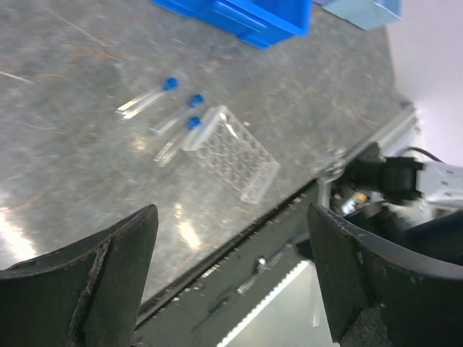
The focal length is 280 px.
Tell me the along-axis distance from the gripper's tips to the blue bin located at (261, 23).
0.29 m
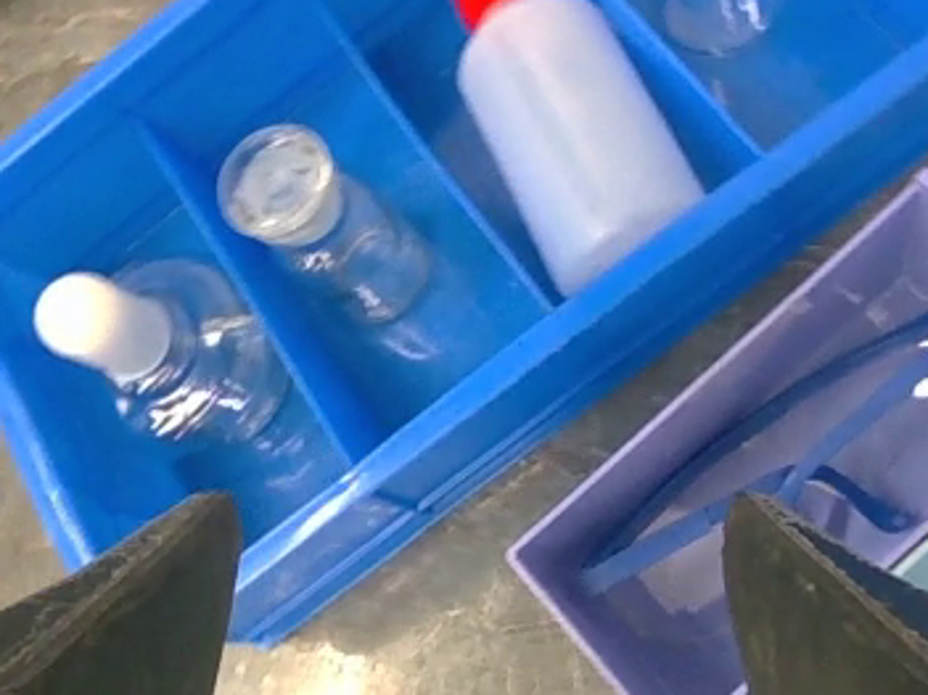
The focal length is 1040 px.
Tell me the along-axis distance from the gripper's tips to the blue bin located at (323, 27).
0.29 m
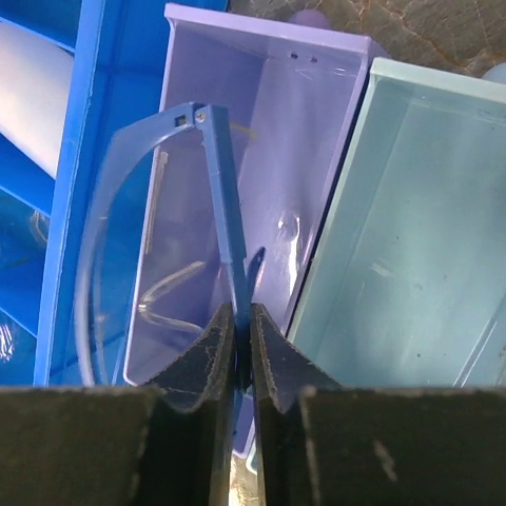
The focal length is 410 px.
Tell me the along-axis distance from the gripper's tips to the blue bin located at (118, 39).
0.08 m
